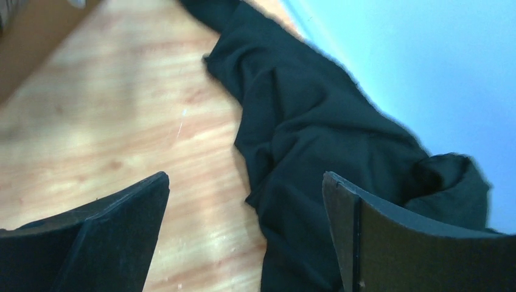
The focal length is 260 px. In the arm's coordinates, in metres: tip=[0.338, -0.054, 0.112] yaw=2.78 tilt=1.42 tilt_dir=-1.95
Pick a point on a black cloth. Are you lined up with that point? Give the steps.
Black cloth: at (314, 130)
Going straight down, the gripper lands at: (233, 222)
Offset right in the image ≈ 0.060 m
Offset up in the image ≈ 0.064 m
Image right, in the arm's axes = (cos(yaw), sin(yaw)) = (cos(2.78), sin(2.78)) = (-0.935, 0.354)
Image up, in the arm's axes = (-sin(yaw), cos(yaw)) = (-0.354, -0.935)
Move = offset right × image right + offset up × image up = 0.060 × (-0.935, 0.354) + 0.064 × (-0.354, -0.935) = (-0.079, -0.039) m
Goal = tip + move = (0.338, -0.054) + (-0.079, -0.039) = (0.259, -0.093) m
Distance to move = √((-0.079)² + (-0.039)²) = 0.088 m
Lined up (within 0.02 m)? 0.088 ≥ 0.02, so no
